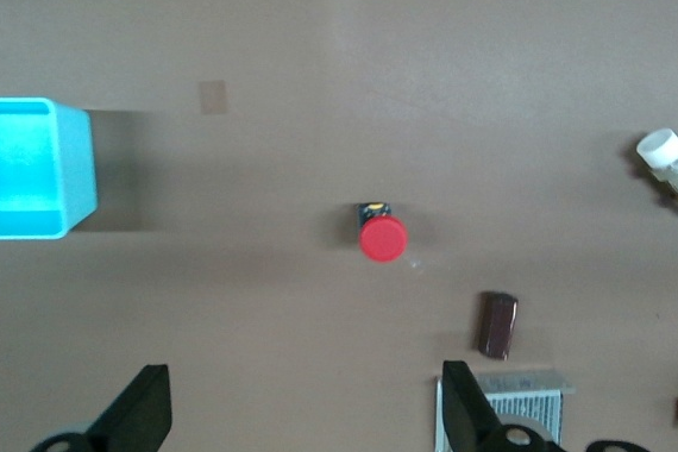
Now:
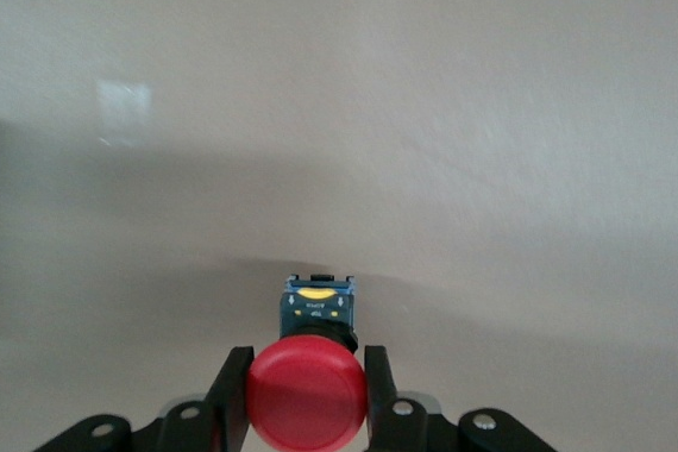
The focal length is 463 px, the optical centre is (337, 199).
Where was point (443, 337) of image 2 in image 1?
[405, 194]
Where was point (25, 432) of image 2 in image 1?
[186, 282]
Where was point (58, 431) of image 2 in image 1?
[204, 279]
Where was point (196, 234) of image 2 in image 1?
[264, 158]
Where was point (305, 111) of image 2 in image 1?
[312, 81]
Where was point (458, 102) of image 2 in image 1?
[393, 64]
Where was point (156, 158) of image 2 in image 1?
[236, 120]
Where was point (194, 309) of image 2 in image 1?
[268, 199]
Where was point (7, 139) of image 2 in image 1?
[153, 122]
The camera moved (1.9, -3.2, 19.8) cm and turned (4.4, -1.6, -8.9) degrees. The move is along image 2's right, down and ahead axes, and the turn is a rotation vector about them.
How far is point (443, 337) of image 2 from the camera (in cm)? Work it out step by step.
In image 1: (405, 194)
Lens distortion: small
With the camera's turn undone = (405, 194) rotated by (-4.4, 1.6, 8.9) degrees = (416, 241)
Disparity in y = 241 - 337 = -96 px
Pixels from centre = 241 - 199 = 42 px
Depth = (focal length × move down - pixels from centre × move ahead) / disparity = (463 × (-3.2) - 42 × 19.8) / (-96) = (-1481.6 - 831.6) / (-96) = -2313.2 / (-96) = 24.1 cm
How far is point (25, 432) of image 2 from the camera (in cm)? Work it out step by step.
In image 1: (186, 282)
Lens distortion: small
With the camera's turn undone = (186, 282) rotated by (-4.4, 1.6, 8.9) degrees = (184, 294)
Disparity in x = 184 - 25 = 159 px
Pixels from centre = 184 - 337 = -153 px
Depth = (focal length × move right - pixels from centre × move ahead) / disparity = (463 × 1.9 - (-153) × 19.8) / 159 = (879.7 - (-3029.4)) / 159 = 3909.1 / 159 = 24.6 cm
